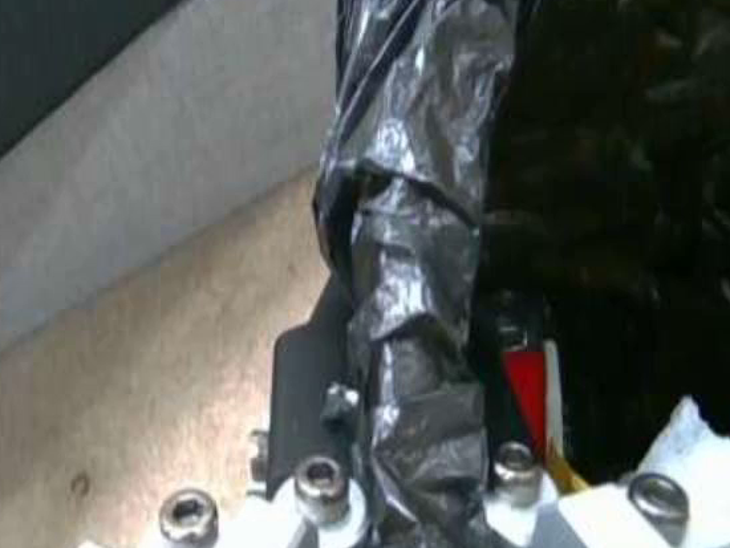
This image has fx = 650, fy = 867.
Input: Estimate the camera's range to the surface at <140, 89>. Tell me briefly.
Output: Around 0.437 m.
Input: Estimate the camera's range to the surface at <92, 134>. Tell me briefly.
Output: Around 0.440 m.
Input: Estimate the camera's range to the surface at <173, 319>. Tell me briefly.
Output: Around 0.530 m.
Input: Estimate the camera's range to the surface at <73, 422>. Tell me briefly.
Output: Around 0.502 m.
